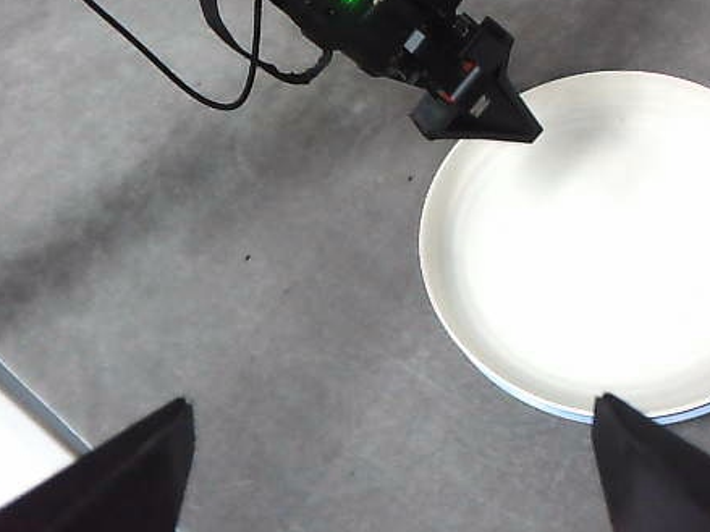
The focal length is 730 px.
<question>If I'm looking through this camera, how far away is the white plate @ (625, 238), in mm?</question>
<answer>The camera is 405 mm from the white plate @ (625, 238).</answer>
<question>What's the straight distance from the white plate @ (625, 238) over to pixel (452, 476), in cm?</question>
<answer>16.3 cm or so.</answer>
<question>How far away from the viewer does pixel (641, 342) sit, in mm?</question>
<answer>Depth: 377 mm.</answer>
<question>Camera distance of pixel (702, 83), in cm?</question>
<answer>43.9 cm or so.</answer>
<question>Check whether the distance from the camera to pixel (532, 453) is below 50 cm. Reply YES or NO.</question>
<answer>YES.</answer>
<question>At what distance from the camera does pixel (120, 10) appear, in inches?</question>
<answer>About 26.6 in from the camera.</answer>
